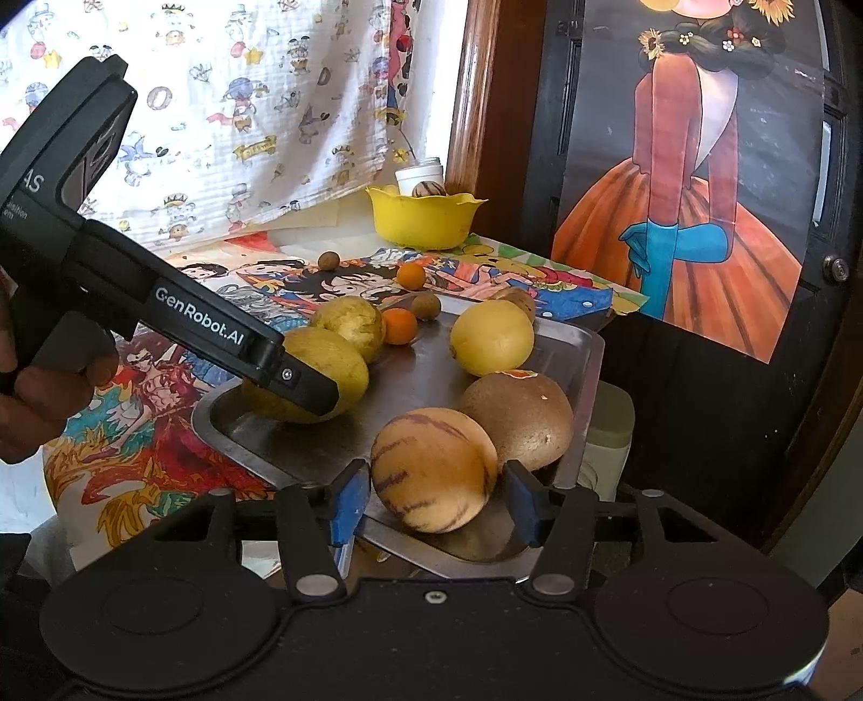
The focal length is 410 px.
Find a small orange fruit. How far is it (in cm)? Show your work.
Position in the image: (399, 320)
Edge pixels: (399, 308), (402, 344)
Span in pixels = √((402 − 399)² + (344 − 308)²) = 36 px
Physical span ≈ 3.0 cm
Depth = focal length × physical span / span in pixels = 410 × 3.0 / 36 = 34.2 cm
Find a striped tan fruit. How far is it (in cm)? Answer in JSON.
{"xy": [436, 466], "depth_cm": 13.1}
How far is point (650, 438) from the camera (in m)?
0.923
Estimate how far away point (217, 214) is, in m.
0.481
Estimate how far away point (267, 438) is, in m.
0.208
